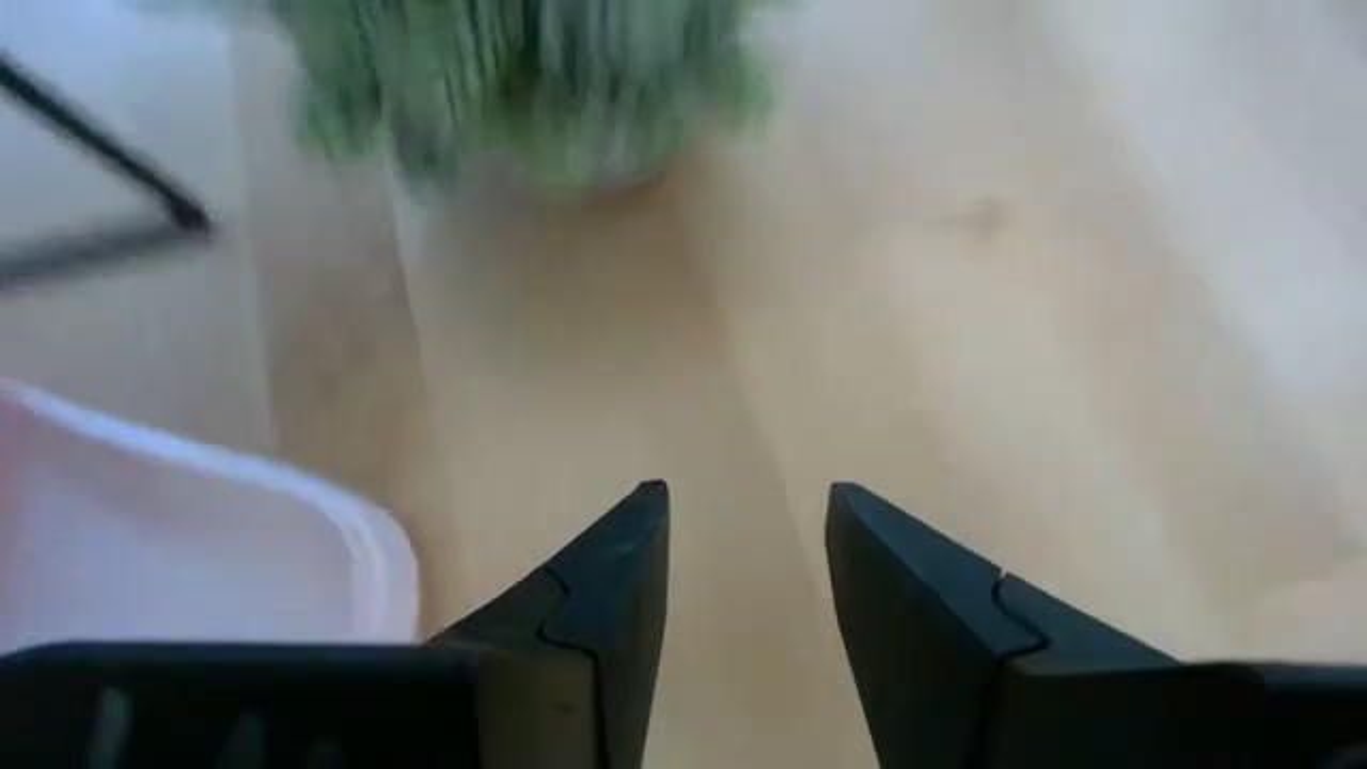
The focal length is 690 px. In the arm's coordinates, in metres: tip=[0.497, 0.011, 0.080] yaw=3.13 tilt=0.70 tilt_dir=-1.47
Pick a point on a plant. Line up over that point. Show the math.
Plant: at (571, 86)
Going straight down, the gripper lands at: (757, 564)
Offset right in the picture ≈ -0.037 m
Offset up in the picture ≈ 0.096 m
Picture right, in the arm's axes = (cos(yaw), sin(yaw)) = (cos(3.13), sin(3.13)) = (-1.000, 0.012)
Picture up, in the arm's axes = (-sin(yaw), cos(yaw)) = (-0.012, -1.000)
Move = offset right · picture right + offset up · picture up = -0.037 · (-1.000, 0.012) + 0.096 · (-0.012, -1.000) = (0.036, -0.096) m
Target = tip + move = (0.497, 0.011) + (0.036, -0.096) = (0.533, -0.085) m
Distance to move = √(0.036² + (-0.096)²) = 0.103 m
Lined up to begin with (within 0.02 m)? 0.103 ≥ 0.02, so no
